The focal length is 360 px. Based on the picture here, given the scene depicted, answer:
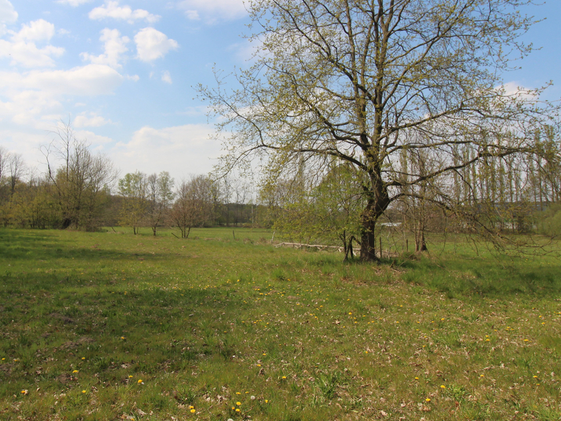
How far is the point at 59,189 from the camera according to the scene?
145ft

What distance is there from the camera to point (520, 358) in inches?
281

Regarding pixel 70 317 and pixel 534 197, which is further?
pixel 534 197

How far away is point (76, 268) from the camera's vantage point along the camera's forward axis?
14128 millimetres

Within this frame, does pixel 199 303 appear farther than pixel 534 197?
No

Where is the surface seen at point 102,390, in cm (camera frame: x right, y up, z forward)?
(-267, -265, 520)

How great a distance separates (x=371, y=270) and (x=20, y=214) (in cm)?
4656

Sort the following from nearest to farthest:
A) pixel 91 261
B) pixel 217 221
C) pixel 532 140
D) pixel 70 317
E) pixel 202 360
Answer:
pixel 202 360
pixel 70 317
pixel 532 140
pixel 91 261
pixel 217 221

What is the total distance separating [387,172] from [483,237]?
11.4ft

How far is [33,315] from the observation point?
314 inches

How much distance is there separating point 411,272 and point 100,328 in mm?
10131

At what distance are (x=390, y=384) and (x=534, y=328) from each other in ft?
14.9

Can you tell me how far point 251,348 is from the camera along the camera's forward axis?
7196 mm

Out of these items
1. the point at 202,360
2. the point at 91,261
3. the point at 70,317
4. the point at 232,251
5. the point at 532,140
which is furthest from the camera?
the point at 232,251

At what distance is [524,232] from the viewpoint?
13.1 metres

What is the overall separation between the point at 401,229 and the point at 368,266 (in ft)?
5.93

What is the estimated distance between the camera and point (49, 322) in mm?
7610

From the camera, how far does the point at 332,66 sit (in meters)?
13.5

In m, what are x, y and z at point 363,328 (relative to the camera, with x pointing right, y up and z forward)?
(1.73, -2.57, 8.63)

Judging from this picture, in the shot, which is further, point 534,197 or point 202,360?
point 534,197

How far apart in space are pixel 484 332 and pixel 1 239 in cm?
2770

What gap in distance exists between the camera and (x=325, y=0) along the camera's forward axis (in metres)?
13.7

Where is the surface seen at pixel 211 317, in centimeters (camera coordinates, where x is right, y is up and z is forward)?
(-178, -262, 898)
